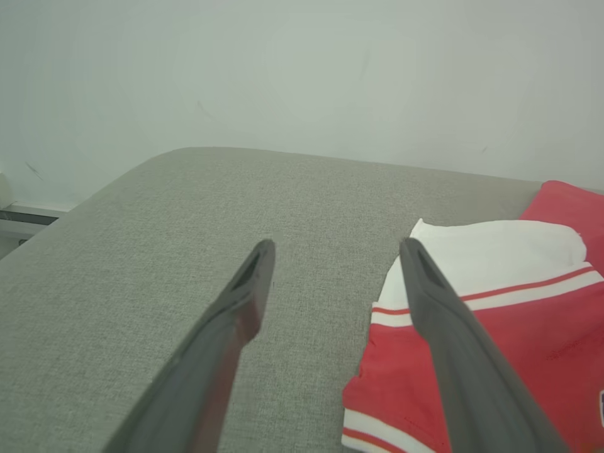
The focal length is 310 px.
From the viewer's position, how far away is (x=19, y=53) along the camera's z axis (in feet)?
2.125

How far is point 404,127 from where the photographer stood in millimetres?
600

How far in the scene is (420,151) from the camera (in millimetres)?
618

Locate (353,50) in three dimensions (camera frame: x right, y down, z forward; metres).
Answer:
(0.094, -0.319, 0.550)

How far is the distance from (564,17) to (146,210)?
710 mm

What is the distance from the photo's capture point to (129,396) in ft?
0.594

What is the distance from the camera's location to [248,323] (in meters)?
0.084

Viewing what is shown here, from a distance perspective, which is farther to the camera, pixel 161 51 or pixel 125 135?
pixel 125 135

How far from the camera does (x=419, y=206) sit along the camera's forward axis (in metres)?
0.335

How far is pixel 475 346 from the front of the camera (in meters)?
0.064

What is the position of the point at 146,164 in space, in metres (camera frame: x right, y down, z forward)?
(-0.230, -0.092, 0.477)

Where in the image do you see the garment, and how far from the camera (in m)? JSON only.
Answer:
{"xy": [560, 328], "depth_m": 0.172}

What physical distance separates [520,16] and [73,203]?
3.460ft

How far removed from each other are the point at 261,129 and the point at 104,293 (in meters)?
0.483

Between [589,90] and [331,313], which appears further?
[589,90]

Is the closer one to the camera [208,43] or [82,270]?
[82,270]

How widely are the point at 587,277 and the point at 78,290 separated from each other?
1.233 ft

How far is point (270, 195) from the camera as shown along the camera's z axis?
1.156 ft
